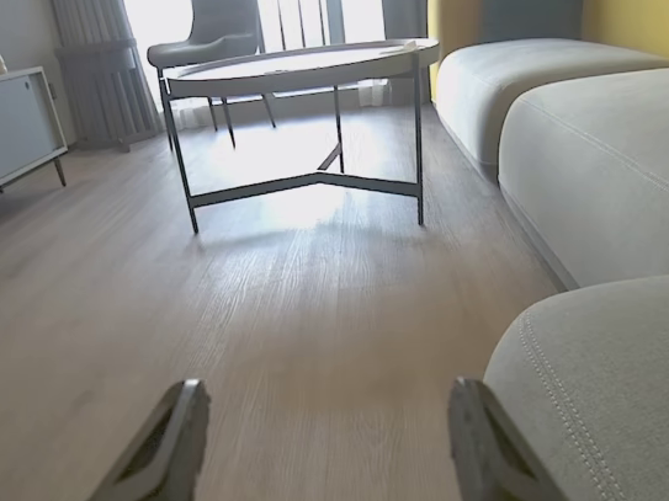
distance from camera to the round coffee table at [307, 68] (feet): 5.5
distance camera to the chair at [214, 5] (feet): 12.1
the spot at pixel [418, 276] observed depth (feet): 4.7
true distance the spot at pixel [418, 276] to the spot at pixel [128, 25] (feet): 10.7
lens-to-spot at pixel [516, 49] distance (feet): 7.6
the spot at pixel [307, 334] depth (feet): 4.1
